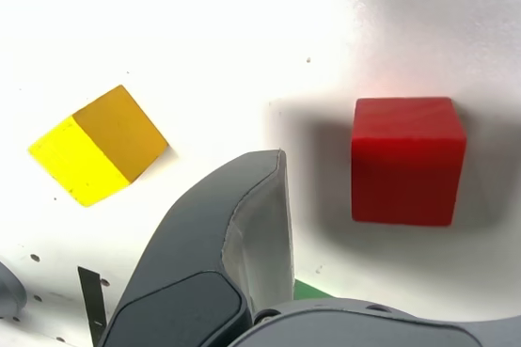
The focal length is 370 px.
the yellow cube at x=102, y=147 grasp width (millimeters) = 39
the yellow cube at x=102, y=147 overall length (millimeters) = 55
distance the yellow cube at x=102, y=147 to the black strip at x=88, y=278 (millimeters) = 185
